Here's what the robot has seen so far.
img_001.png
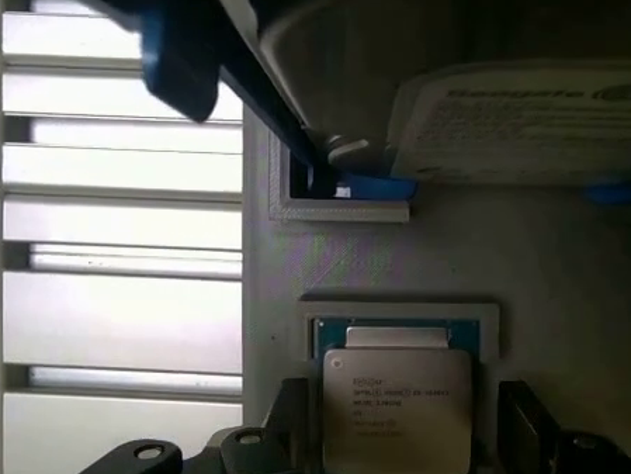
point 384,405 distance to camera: 15.4 cm.
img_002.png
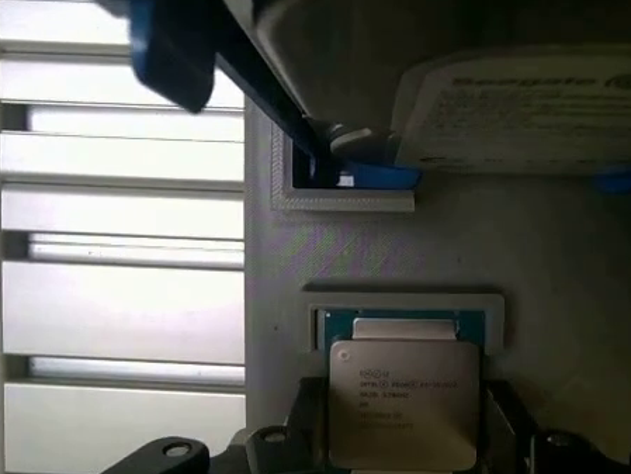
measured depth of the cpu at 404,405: 14.7 cm.
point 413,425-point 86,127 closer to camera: Point 413,425.
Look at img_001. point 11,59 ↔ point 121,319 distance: 8.8 cm.
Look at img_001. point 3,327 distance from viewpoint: 18.4 cm.
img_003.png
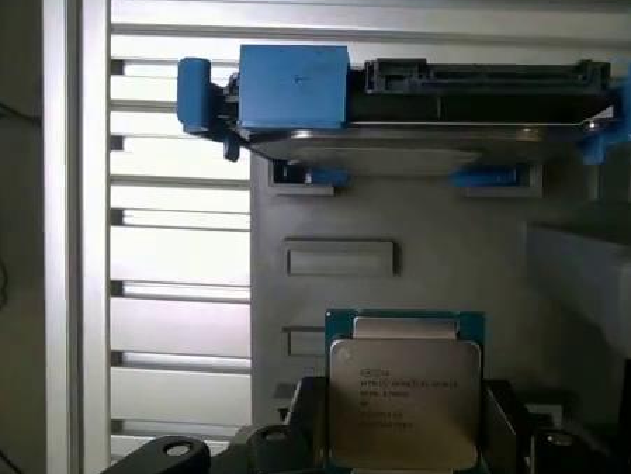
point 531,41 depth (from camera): 27.6 cm.
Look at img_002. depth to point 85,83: 17.5 cm.
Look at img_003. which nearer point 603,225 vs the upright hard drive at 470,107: The upright hard drive at 470,107.
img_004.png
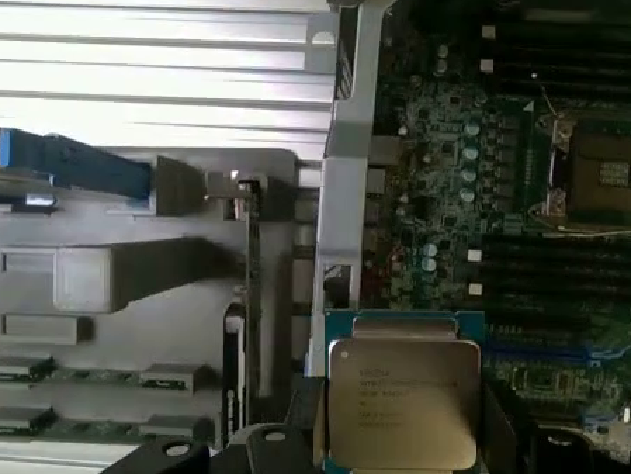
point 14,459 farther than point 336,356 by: 27.0 cm.
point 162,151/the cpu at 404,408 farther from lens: Point 162,151.
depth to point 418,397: 13.7 cm.
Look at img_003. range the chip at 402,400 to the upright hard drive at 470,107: 7.5 cm.
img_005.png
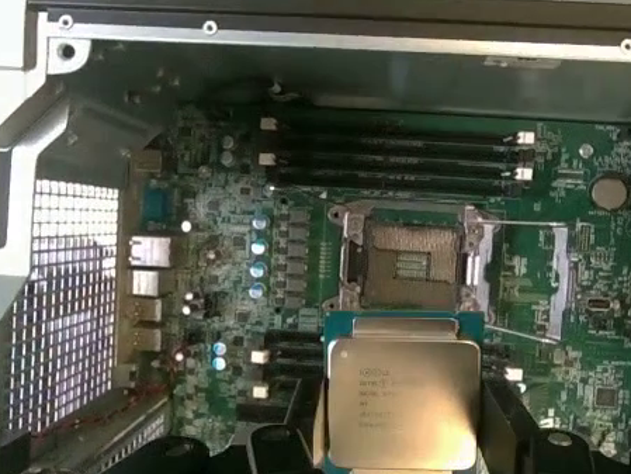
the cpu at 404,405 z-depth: 14.1 cm.
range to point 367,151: 33.3 cm.
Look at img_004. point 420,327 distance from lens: 14.1 cm.
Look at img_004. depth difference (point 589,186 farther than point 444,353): 20.1 cm.
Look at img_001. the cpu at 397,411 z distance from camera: 15.4 cm.
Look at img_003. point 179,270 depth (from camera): 30.8 cm.
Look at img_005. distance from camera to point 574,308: 32.2 cm.
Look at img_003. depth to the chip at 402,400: 13.9 cm.
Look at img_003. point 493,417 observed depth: 12.8 cm.
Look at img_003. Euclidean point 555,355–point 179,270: 20.6 cm.
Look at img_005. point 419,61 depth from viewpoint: 22.2 cm.
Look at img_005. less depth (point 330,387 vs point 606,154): Point 330,387.
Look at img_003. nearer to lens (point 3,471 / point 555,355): Point 555,355.
